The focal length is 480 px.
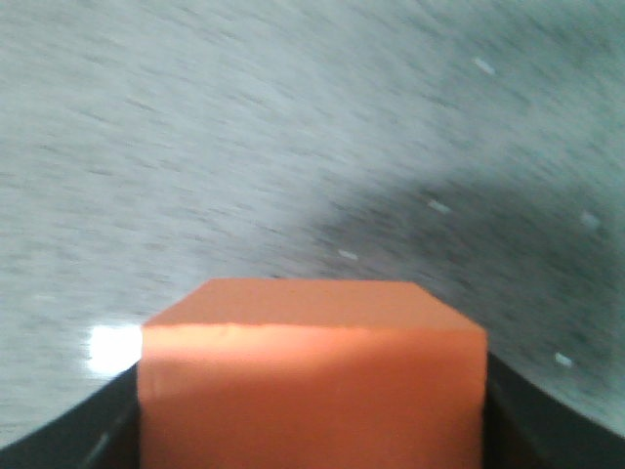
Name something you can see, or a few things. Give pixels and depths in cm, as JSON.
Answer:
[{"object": "orange cube", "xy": [312, 376], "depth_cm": 8.0}]

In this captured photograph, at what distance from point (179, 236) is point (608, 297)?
0.541 ft

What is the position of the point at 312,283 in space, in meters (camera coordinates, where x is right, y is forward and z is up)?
(0.001, 0.126, -0.016)

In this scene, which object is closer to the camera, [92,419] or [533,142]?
[92,419]

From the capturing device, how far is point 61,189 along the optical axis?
20.1 cm

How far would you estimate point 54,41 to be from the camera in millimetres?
201

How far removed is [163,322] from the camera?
8.3 centimetres

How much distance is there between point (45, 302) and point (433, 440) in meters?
0.177

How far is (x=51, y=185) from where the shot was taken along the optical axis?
0.201 meters

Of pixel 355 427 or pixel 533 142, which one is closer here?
pixel 355 427

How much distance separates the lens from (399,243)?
0.611 ft

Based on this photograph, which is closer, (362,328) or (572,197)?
(362,328)

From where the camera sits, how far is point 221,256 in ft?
0.635

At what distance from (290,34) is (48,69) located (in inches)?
4.01

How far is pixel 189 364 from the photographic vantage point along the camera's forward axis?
80 mm

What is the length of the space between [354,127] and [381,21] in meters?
0.042

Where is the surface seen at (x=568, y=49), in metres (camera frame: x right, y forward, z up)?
(0.096, 0.180, 0.064)

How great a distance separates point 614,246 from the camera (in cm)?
17.8
